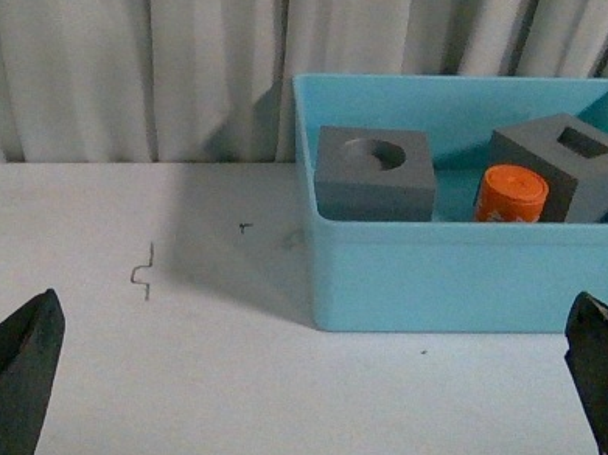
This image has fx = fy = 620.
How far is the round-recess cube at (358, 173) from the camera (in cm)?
45.3
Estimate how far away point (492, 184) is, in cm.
46.3
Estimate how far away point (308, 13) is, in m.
0.531
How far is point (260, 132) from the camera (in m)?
0.607
